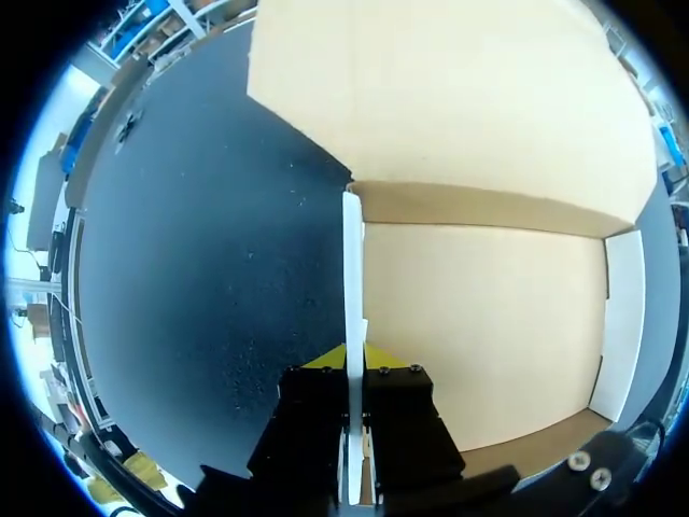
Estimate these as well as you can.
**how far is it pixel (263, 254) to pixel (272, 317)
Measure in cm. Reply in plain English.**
I get 3.5 centimeters.

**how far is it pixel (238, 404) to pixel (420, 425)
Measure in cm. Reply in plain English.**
I get 12.1 centimeters.

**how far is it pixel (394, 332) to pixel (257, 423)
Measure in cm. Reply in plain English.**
I get 10.9 centimeters.

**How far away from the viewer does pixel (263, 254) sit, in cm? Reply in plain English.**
It's roughly 12.0 centimeters from the lens.

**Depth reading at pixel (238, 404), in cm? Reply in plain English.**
11.5 centimeters, roughly.

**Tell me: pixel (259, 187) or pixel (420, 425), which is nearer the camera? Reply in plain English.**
pixel (420, 425)

